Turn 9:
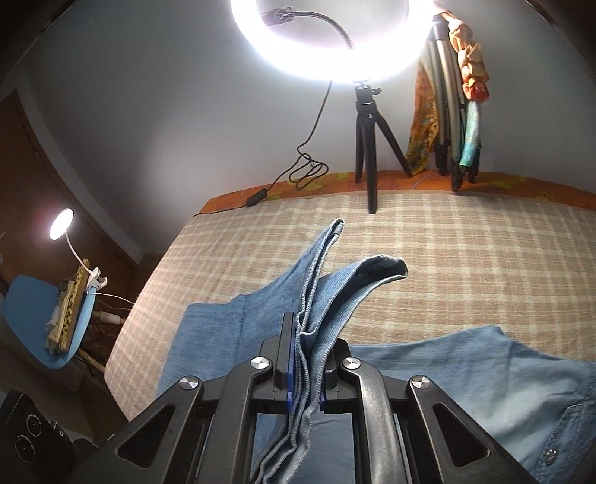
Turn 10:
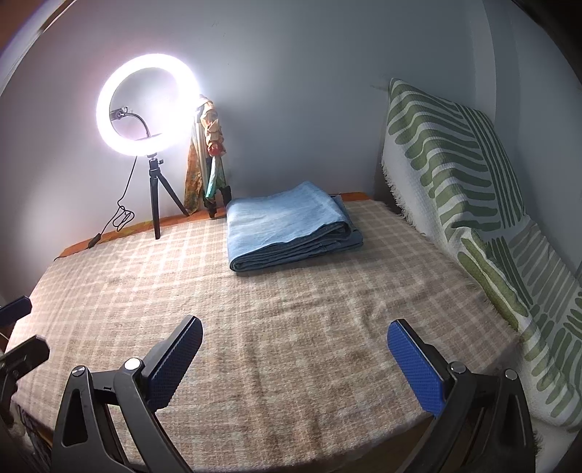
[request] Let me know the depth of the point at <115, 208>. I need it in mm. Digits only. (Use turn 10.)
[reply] 536
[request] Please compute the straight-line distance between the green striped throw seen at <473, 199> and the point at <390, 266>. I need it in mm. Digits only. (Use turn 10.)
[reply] 307
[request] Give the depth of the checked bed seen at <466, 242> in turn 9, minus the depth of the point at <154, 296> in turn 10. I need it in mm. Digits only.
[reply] -86
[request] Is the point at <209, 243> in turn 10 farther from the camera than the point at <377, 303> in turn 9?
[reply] yes
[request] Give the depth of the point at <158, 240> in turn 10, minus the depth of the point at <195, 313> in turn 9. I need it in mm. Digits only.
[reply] 142
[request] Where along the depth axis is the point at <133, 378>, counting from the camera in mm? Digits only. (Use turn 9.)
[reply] 312
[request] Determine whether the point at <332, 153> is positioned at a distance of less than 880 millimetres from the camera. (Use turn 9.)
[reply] yes
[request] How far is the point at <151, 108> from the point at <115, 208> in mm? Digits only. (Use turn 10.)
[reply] 340
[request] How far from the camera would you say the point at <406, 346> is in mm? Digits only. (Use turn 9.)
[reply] 202
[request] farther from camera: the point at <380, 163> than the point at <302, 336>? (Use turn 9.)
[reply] yes
